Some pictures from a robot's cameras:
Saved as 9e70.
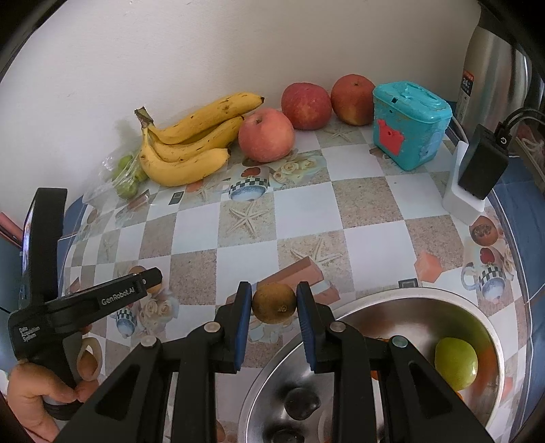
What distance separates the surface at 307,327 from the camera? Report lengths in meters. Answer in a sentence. The camera is 0.086 m from the surface at 307,327.
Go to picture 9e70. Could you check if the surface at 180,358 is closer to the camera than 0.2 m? Yes
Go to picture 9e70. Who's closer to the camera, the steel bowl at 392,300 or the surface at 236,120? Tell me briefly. Closer: the steel bowl at 392,300
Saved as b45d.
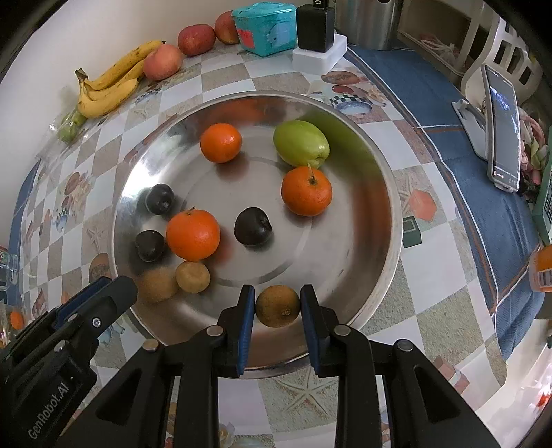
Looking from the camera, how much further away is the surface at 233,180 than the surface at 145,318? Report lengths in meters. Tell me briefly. by 0.053 m
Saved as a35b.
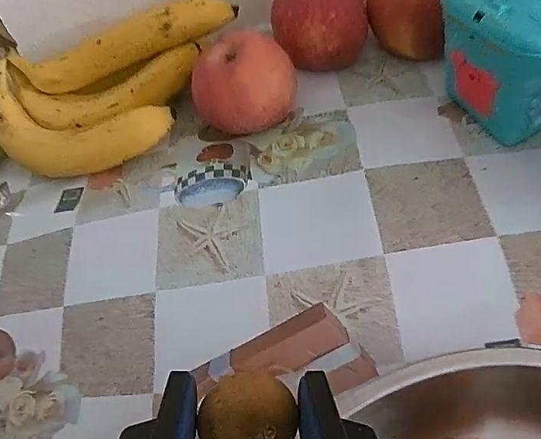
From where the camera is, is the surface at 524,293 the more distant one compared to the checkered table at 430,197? No
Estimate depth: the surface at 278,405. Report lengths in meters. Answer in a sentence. The surface at 278,405 sits about 0.113 m away.
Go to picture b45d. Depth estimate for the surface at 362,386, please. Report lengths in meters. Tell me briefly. 0.049 m, roughly.
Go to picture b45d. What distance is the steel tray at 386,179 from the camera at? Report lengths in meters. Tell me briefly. Around 0.130 m.
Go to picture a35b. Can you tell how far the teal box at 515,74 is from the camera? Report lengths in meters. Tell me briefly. 0.235 m, roughly.
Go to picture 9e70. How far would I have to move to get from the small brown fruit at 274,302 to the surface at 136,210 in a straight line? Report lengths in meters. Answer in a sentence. It's about 0.310 m.
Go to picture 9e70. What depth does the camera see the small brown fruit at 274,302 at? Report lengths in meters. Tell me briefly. Roughly 0.115 m from the viewpoint.
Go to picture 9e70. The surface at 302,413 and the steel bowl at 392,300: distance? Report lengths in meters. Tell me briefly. Estimated: 0.110 m.
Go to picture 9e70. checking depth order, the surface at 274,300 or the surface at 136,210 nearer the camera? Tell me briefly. The surface at 274,300.
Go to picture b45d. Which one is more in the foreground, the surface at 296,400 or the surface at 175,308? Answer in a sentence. The nearer one is the surface at 296,400.
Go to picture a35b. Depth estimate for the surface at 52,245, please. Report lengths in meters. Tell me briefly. Around 0.312 m.
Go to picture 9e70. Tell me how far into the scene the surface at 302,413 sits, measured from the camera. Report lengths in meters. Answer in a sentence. It's roughly 0.115 m from the lens.
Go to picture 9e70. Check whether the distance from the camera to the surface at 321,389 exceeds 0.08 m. Yes
